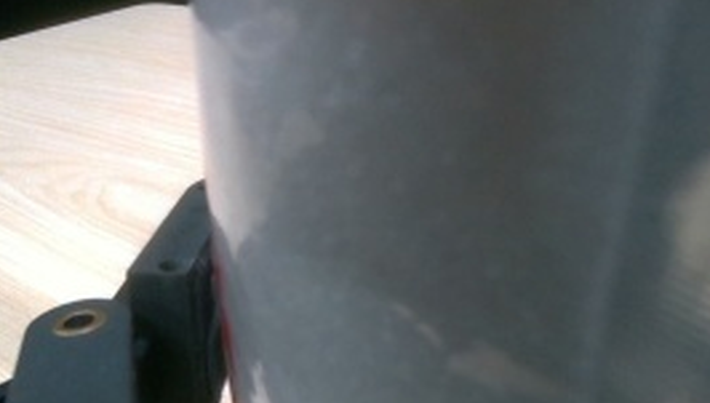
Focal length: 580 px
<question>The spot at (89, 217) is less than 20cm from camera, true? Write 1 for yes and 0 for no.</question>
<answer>0</answer>
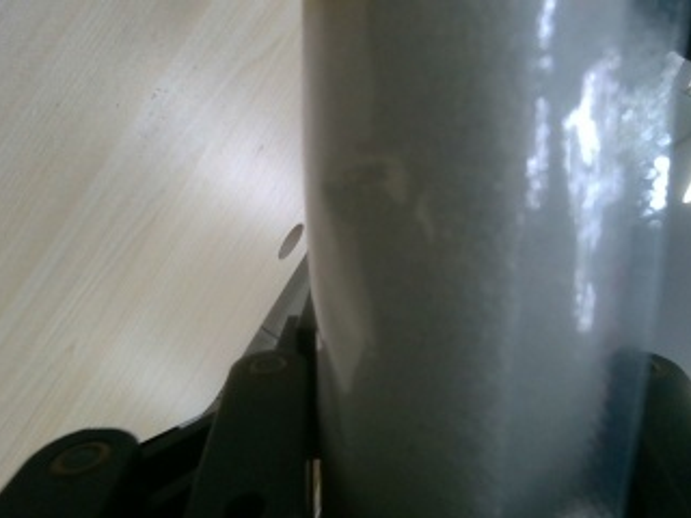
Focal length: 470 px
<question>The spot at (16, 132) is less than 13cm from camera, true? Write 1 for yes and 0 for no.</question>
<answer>0</answer>
